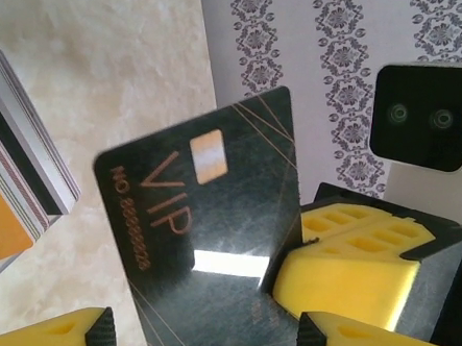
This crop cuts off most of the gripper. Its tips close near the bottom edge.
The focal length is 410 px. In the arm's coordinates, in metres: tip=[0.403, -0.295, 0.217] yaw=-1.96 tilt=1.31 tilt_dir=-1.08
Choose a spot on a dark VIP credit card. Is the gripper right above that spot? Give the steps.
Dark VIP credit card: at (200, 207)
Where the gripper would land: (165, 329)
Gap right in the picture ≈ -0.008 m (measured parallel to the ground, though from here the point appears right of the landing spot)
Gap up in the picture ≈ 0.027 m
Picture right, in the arm's axes = (cos(yaw), sin(yaw)) = (cos(-1.96), sin(-1.96)) = (-0.379, -0.925)
Picture up, in the arm's axes = (-sin(yaw), cos(yaw)) = (0.925, -0.379)
Move = gap right × picture right + gap up × picture up = -0.008 × (-0.379, -0.925) + 0.027 × (0.925, -0.379) = (0.028, -0.003) m
Goal = tip + move = (0.403, -0.295) + (0.028, -0.003) = (0.431, -0.298) m
Length of the move = √(0.028² + (-0.003)²) = 0.028 m
Lined up (within 0.02 m)? 0.028 ≥ 0.02, so no
